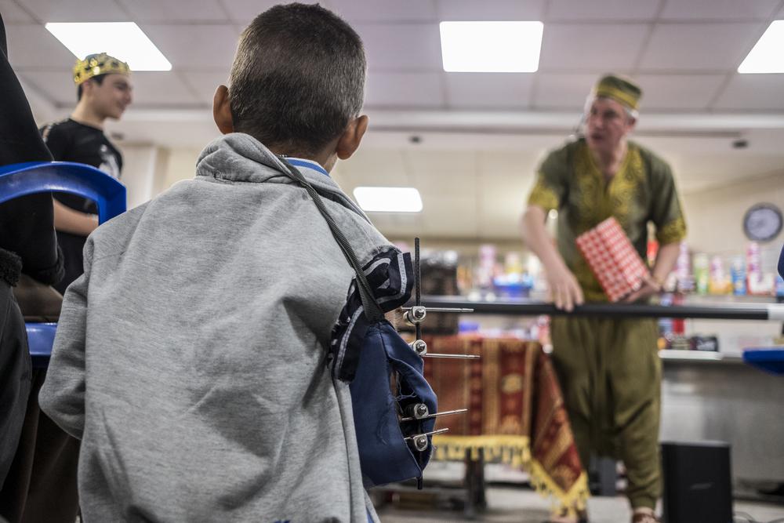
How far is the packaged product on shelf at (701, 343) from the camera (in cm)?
366.8
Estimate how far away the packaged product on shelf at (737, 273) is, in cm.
512.9
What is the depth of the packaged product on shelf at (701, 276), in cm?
532.4
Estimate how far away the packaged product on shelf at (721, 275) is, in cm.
524.6
